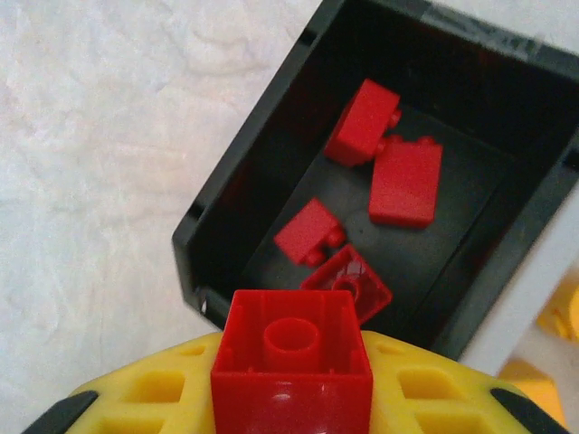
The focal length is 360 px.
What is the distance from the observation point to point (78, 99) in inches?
11.33

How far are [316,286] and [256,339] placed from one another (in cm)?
9.8

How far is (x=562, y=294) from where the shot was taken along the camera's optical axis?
0.490 ft

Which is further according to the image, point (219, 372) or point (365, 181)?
point (365, 181)

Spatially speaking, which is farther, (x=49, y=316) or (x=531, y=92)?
(x=49, y=316)

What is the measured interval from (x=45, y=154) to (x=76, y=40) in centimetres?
10.0

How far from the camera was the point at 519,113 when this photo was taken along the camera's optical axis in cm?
15.6

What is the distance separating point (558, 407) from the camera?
0.15 meters

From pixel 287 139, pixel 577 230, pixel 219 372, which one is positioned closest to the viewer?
pixel 219 372

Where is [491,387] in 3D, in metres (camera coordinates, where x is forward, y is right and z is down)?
(0.063, 0.037, 0.030)

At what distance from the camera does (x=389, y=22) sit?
153 mm

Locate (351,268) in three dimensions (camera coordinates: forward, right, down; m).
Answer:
(0.173, 0.032, 0.024)

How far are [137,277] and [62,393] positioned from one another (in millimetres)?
103

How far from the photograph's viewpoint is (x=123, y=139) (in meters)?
0.27

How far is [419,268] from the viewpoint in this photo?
0.20 meters

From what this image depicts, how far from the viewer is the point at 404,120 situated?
0.697 ft

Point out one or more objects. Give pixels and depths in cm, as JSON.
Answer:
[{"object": "black bin", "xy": [226, 190], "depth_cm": 15.8}]

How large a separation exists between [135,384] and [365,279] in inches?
4.91
